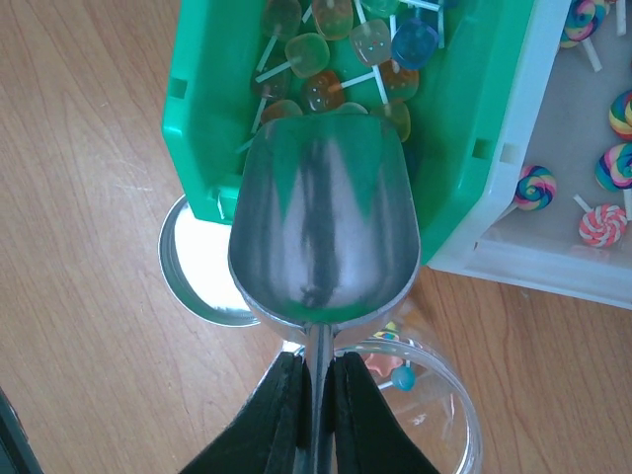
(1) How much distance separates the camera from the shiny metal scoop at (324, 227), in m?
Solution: 0.113 meters
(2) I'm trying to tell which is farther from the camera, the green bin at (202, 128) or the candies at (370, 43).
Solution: the candies
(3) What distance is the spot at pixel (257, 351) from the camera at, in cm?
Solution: 24.2 centimeters
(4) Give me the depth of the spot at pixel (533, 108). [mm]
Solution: 134 millimeters
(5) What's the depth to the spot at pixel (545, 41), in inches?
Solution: 5.1 inches
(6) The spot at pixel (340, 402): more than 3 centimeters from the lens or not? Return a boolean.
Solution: true
